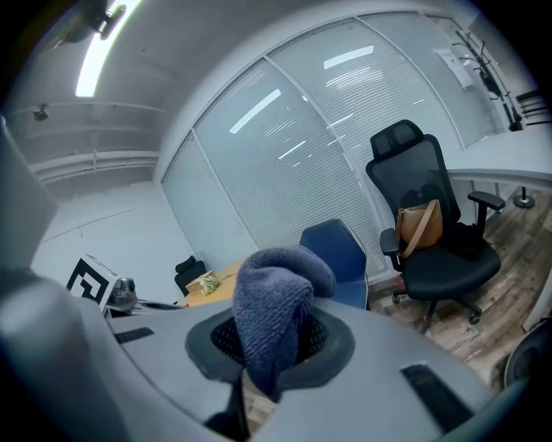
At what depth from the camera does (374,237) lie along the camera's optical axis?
872 mm

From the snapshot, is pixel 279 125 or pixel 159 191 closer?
pixel 279 125

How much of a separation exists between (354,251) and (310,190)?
0.557 m

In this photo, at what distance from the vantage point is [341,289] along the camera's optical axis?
661mm

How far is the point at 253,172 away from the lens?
107.0 cm

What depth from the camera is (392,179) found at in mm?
605

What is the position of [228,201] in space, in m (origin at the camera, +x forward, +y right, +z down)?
(1.245, -0.482, -0.234)

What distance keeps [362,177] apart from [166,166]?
2320mm

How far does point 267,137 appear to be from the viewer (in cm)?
93.6

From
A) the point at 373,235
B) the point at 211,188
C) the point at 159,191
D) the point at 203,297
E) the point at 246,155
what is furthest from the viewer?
the point at 159,191

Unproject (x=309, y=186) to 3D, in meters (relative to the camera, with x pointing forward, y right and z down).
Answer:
(0.949, 0.249, -0.289)

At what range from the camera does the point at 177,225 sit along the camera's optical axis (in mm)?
1669

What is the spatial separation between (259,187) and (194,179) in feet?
2.847

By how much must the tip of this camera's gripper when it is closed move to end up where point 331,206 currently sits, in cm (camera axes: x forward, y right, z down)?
(82.4, 42.3, -19.0)

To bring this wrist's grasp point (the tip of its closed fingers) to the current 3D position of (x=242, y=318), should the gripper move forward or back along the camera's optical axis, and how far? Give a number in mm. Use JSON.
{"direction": "back", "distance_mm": 42}

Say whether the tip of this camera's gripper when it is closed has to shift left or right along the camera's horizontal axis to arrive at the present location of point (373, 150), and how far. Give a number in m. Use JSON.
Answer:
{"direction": "right", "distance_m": 0.594}

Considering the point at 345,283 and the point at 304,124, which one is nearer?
the point at 345,283

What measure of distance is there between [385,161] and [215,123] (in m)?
1.505

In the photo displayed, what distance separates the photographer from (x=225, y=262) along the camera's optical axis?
152.5 cm

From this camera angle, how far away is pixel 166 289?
1354 millimetres

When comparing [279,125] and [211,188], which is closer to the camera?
[279,125]

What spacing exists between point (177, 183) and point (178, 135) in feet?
2.037

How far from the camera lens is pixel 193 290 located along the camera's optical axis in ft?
3.068

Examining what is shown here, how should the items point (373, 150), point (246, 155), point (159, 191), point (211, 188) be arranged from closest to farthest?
point (373, 150) → point (246, 155) → point (211, 188) → point (159, 191)

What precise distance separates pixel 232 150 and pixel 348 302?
4.670 ft

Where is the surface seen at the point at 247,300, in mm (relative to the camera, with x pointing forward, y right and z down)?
(69, -17, 45)

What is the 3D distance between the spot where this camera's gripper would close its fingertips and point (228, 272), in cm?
108.5
